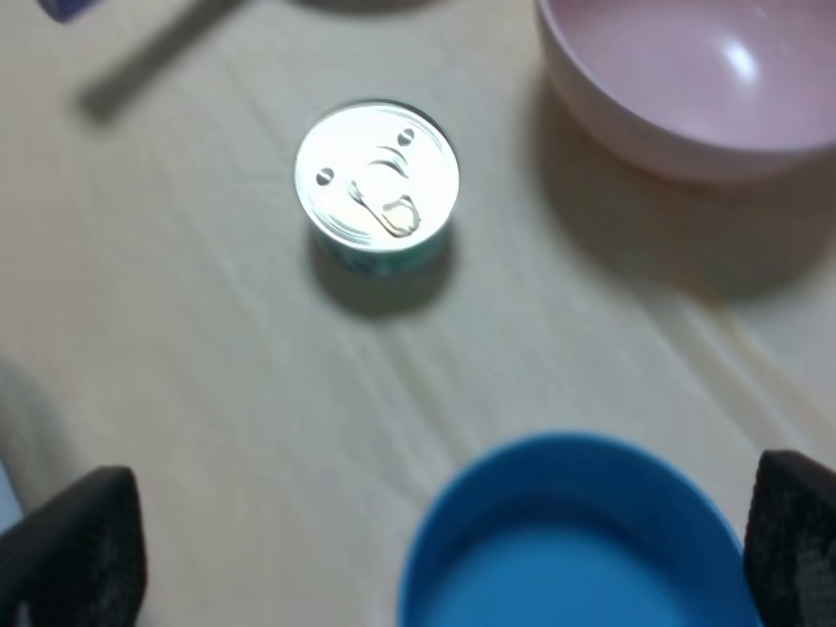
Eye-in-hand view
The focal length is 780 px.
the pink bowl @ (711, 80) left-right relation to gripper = Right.
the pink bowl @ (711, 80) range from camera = 36.4cm.
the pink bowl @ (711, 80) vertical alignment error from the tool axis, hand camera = 3.6cm up.
